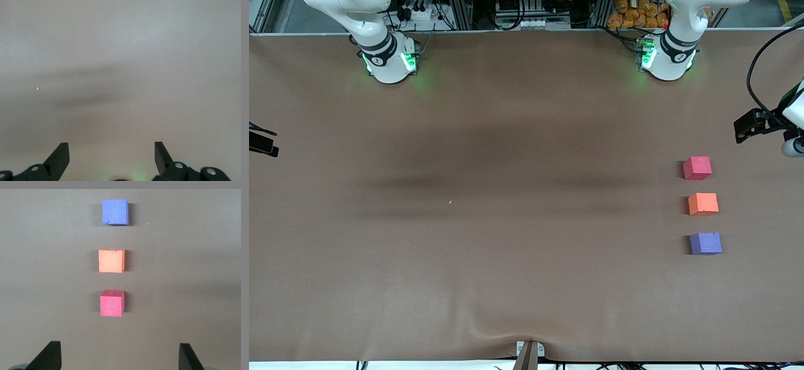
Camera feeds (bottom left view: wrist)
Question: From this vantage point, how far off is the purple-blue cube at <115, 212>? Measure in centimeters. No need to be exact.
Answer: 50

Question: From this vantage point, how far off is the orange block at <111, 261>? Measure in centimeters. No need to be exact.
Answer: 53

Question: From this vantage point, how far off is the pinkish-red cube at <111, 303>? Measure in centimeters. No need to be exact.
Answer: 56

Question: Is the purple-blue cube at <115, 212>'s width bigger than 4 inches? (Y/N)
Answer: N

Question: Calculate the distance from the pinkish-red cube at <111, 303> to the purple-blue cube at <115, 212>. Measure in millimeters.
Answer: 241

